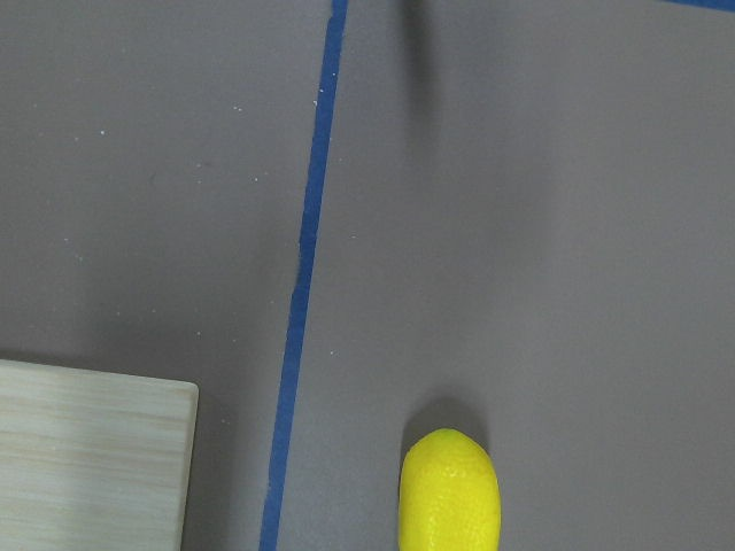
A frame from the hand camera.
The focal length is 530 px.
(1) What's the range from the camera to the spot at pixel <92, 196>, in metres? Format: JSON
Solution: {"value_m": 0.304}
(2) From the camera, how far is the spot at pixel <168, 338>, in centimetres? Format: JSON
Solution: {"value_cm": 30.5}
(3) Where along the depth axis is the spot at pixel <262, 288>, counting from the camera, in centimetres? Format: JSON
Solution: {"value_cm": 30.7}
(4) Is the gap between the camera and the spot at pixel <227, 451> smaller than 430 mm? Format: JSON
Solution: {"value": true}
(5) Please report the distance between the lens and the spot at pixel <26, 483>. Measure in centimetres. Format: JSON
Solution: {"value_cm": 28.6}
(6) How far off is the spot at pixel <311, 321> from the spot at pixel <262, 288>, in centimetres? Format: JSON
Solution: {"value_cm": 3.4}
